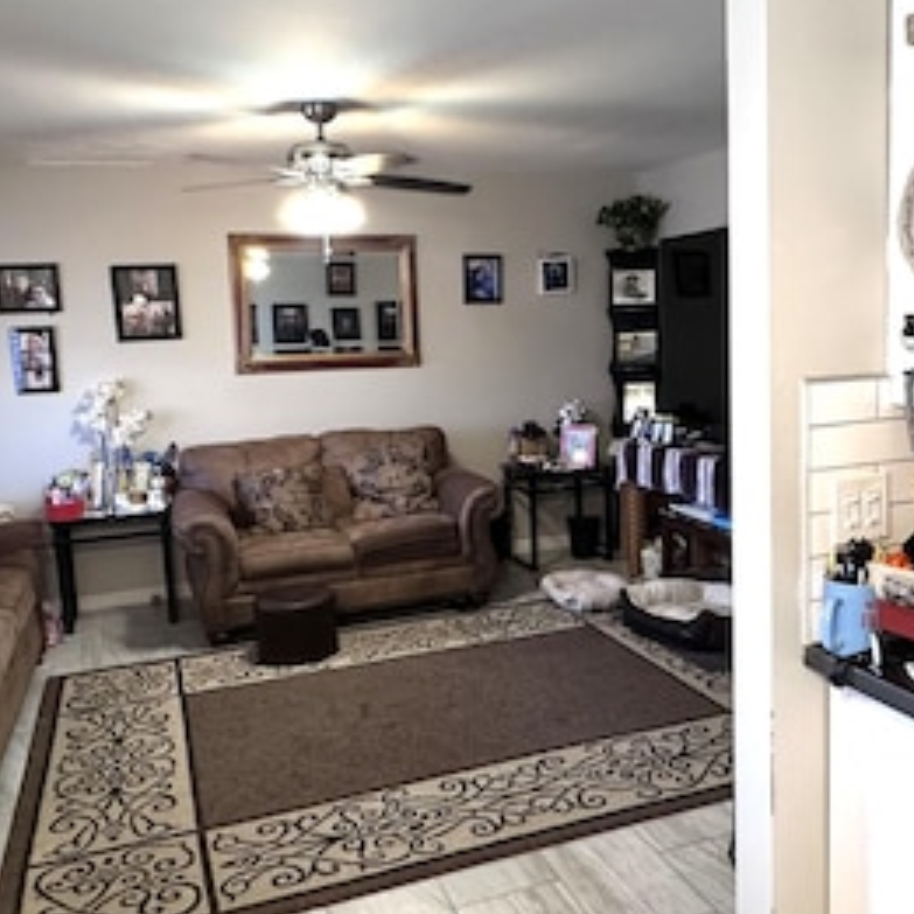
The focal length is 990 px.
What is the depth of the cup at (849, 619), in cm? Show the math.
Opposite edges: (848, 581), (844, 659)
Real size ≈ 13.6 cm
Size in pixels = √((848 - 844)² + (659 - 581)²) = 78 px
Depth = focal length · real size / size in pixels = 990 · 13.6 / 78 = 172.6 cm
